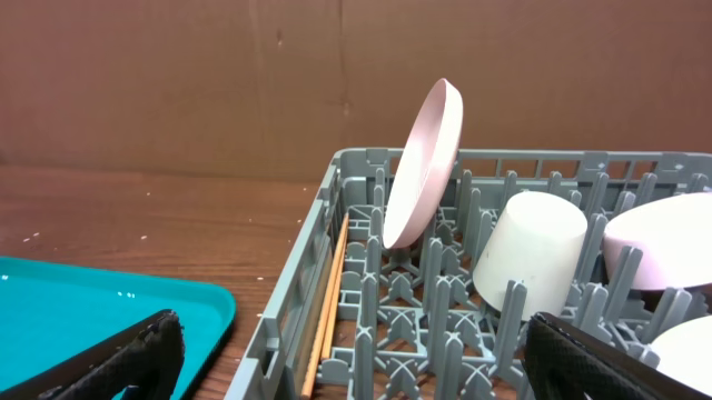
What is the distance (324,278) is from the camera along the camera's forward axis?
0.342m

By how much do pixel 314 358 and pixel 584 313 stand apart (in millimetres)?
200

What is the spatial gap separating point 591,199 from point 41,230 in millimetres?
759

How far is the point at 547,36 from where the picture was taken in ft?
1.617

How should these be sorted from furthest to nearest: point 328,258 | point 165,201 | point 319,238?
point 165,201 > point 328,258 > point 319,238

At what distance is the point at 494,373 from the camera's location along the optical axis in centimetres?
27.7

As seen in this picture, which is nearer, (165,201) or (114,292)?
(114,292)

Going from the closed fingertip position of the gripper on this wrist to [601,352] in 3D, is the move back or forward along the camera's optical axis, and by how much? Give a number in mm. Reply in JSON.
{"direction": "back", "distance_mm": 25}

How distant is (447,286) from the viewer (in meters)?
0.252

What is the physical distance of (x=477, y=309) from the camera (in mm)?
336

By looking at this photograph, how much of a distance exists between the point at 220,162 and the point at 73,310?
35.9 cm

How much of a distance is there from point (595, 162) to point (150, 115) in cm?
71.8

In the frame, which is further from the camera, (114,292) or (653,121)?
(653,121)

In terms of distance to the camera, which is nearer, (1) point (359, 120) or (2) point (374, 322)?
(2) point (374, 322)

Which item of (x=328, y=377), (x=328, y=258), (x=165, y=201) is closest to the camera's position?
(x=328, y=377)

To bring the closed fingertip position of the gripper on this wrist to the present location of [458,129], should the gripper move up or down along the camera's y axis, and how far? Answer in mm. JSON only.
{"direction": "up", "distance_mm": 94}

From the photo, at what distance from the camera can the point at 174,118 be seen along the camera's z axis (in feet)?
2.134

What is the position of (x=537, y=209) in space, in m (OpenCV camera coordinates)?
(0.140, 0.008, 0.272)

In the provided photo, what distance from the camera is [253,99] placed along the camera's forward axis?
0.607 meters

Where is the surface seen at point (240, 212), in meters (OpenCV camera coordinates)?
(-0.172, 0.022, 0.555)

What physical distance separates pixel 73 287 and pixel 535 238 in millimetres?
468

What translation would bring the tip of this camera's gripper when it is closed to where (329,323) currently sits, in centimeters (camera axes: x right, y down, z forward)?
(-2.0, 7.3, 21.6)

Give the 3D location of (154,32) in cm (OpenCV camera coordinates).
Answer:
(-32.7, -27.3, 58.8)

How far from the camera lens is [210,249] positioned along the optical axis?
46.6cm

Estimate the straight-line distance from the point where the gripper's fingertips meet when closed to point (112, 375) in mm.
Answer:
53

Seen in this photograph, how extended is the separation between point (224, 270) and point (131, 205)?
10.98 inches

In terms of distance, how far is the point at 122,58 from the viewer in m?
0.619
